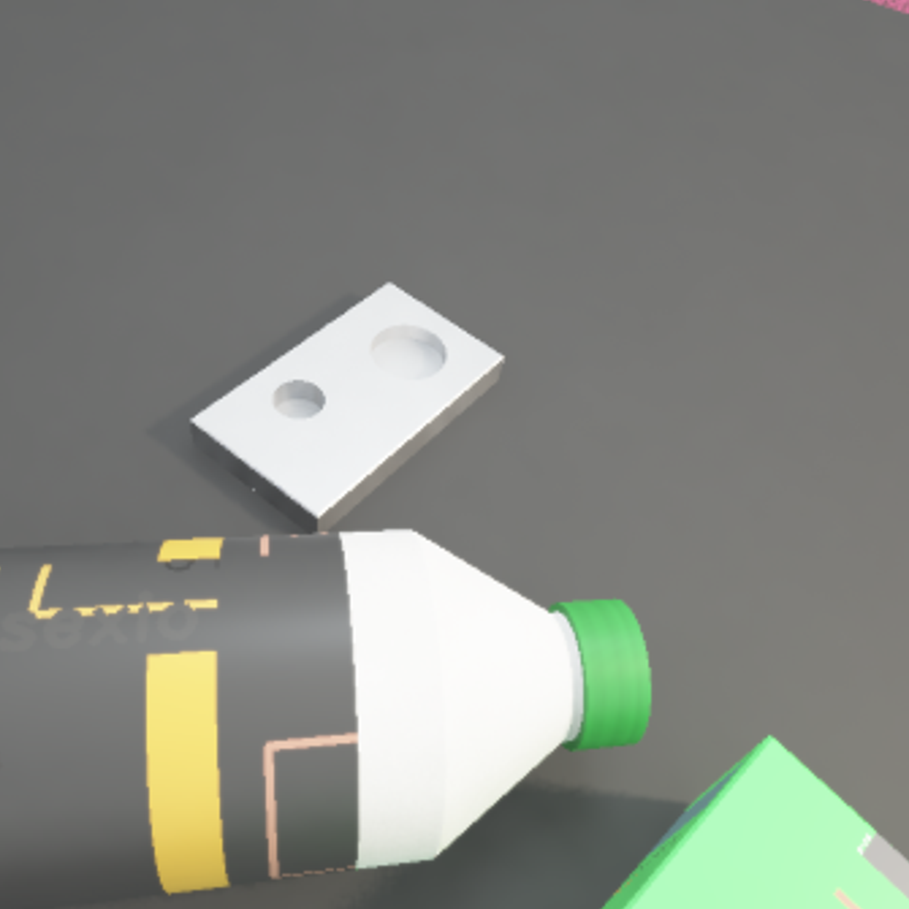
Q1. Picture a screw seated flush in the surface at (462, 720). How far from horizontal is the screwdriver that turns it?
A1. About 43°.

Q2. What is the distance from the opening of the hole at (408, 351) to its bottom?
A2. About 5mm.

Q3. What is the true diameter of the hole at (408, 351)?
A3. About 23mm.

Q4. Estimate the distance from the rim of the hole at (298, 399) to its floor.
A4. About 8mm.

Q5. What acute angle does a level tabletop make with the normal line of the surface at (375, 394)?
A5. About 90°.

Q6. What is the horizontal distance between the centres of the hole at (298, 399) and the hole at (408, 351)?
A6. About 38mm.

